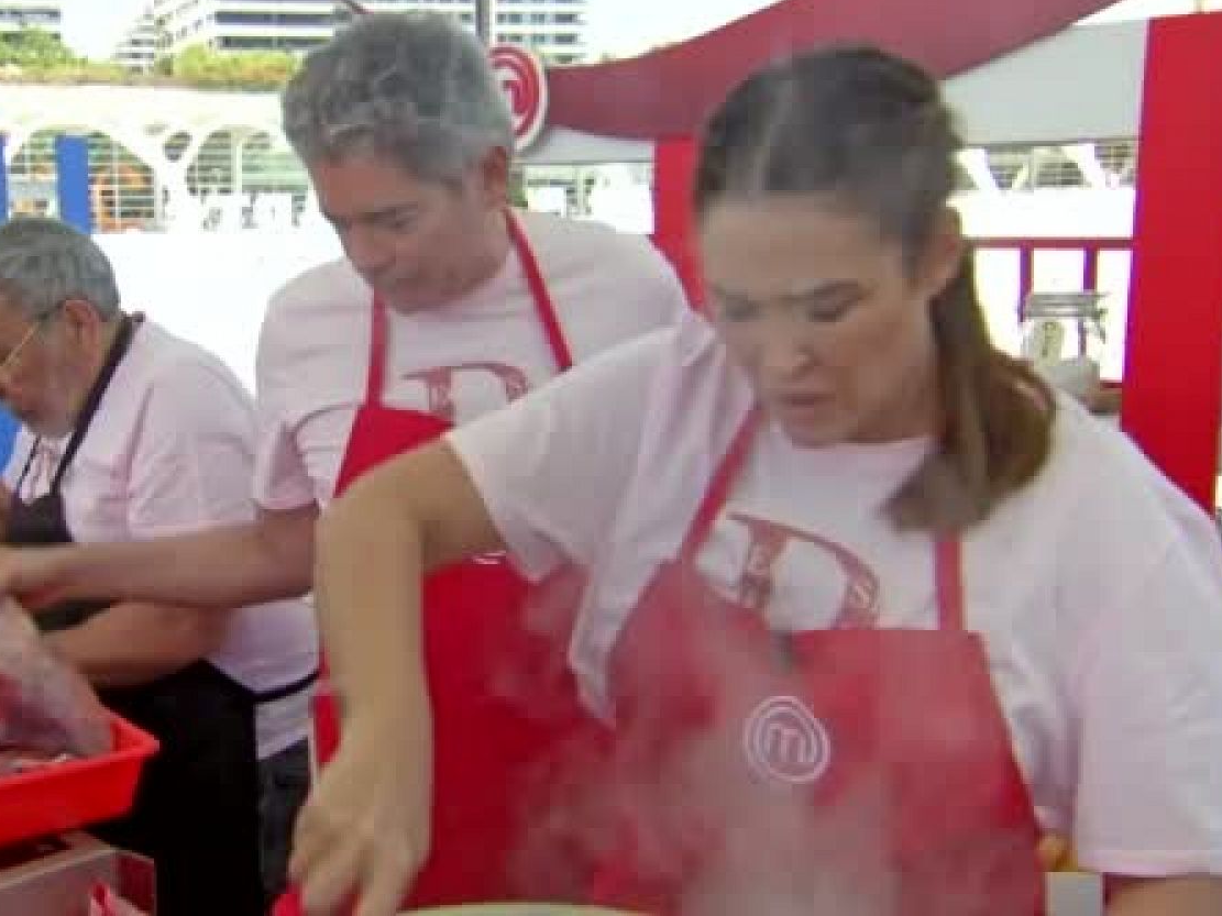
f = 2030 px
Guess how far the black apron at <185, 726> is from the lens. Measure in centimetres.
241.2 centimetres
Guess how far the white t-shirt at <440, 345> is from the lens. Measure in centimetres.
221.7 centimetres
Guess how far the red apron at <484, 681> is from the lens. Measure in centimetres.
216.0 centimetres
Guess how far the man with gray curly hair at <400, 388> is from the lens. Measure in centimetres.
221.8 centimetres
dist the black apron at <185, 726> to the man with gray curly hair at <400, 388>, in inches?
20.1 inches
